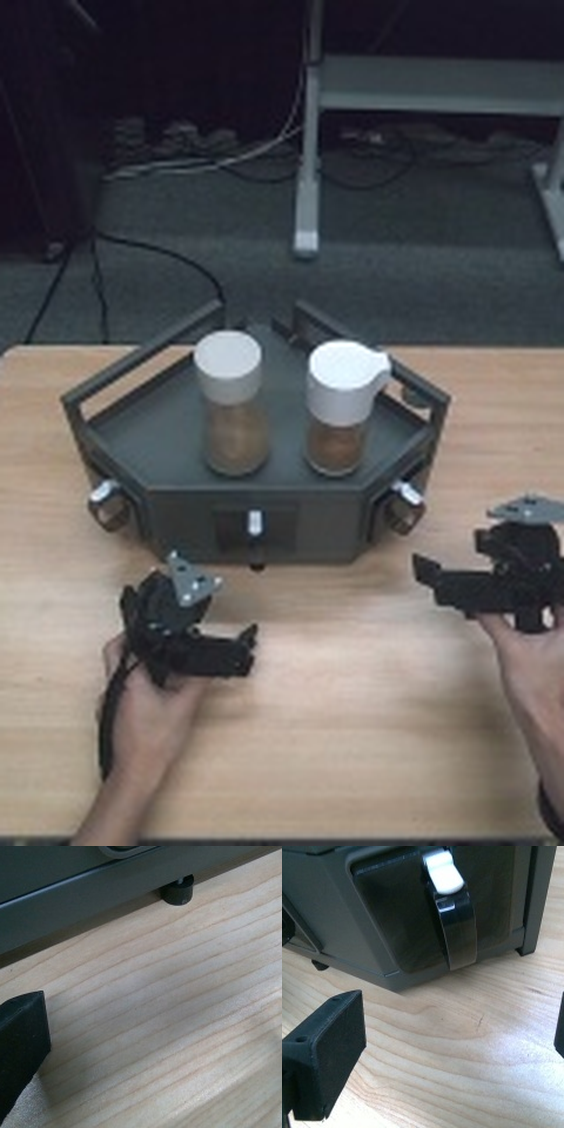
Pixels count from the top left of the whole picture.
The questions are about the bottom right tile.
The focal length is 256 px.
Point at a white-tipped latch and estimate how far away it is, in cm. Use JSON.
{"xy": [444, 868], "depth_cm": 11.8}
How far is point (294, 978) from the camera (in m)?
0.258
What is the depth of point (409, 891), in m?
0.132
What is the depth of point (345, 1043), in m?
0.083
